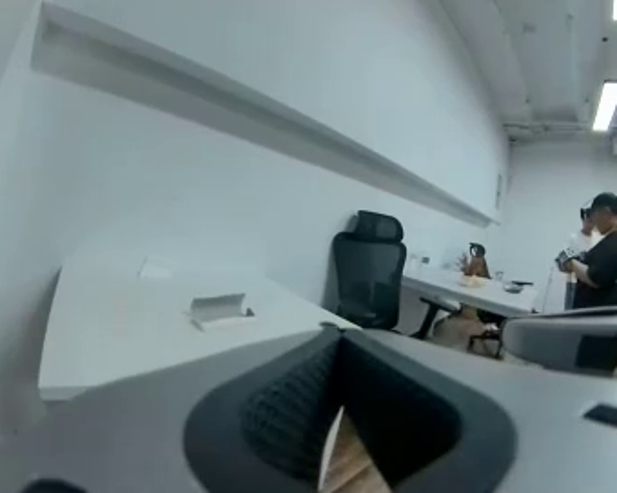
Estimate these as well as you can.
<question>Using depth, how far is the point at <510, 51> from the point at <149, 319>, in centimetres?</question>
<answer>312.4</answer>
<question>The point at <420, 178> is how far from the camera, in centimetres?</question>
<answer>168.6</answer>
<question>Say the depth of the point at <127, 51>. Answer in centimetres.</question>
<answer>65.5</answer>
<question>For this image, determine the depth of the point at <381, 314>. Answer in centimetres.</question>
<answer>150.5</answer>
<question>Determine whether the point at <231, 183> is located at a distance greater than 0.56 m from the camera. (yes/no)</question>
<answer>Yes.</answer>
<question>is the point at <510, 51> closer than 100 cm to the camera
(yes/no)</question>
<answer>No.</answer>
